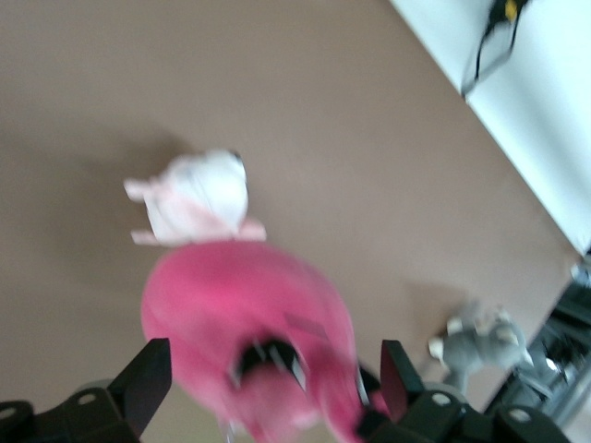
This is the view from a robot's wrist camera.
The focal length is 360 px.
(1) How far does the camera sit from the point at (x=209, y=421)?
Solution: Roughly 26.6 in.
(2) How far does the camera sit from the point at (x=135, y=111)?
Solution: Roughly 18.7 in.
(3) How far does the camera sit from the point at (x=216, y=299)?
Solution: Roughly 11.0 in.
